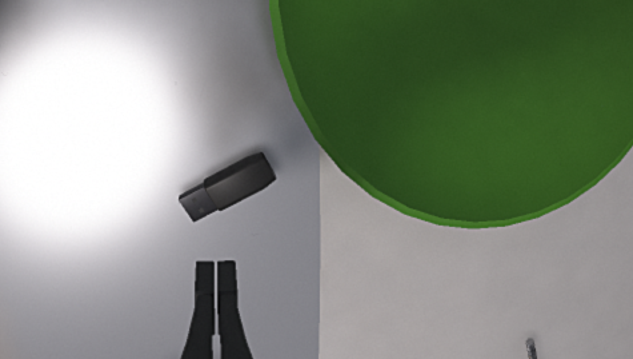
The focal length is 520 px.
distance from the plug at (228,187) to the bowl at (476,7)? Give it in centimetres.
They're about 12.1 cm apart.
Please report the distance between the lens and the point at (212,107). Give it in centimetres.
The depth is 19.5 cm.
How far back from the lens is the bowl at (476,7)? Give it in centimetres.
It's roughly 19.3 cm from the lens.
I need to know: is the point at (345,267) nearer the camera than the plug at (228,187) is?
no
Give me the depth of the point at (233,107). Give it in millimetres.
Looks like 197 mm.
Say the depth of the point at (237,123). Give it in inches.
That's 7.9 in.
